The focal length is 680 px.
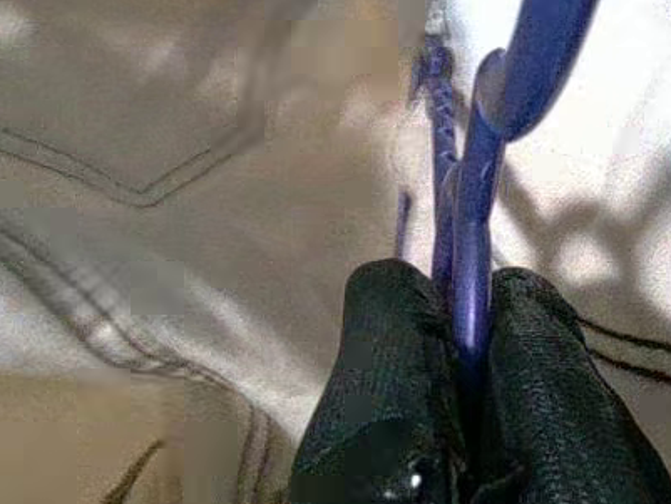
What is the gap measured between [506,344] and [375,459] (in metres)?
0.022

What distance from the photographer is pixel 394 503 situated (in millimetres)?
58

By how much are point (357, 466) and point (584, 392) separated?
0.079 feet

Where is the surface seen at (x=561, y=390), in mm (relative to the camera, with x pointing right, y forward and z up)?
(23, 66, -14)

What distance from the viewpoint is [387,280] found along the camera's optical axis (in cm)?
8.4

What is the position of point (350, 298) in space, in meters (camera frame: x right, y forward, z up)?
(0.002, 0.085, -0.006)

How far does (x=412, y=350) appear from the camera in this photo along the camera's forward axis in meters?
0.071

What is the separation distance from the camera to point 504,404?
0.068 m

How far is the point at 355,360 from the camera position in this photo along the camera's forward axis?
0.073 metres

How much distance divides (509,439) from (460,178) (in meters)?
0.034

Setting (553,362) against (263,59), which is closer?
(553,362)

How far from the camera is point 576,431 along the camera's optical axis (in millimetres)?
63

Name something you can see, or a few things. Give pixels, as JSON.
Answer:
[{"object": "thin purple hanger", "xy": [532, 52]}]

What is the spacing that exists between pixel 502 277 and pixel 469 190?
0.48 inches

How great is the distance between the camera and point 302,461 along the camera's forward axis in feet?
0.219

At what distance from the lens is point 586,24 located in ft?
0.196
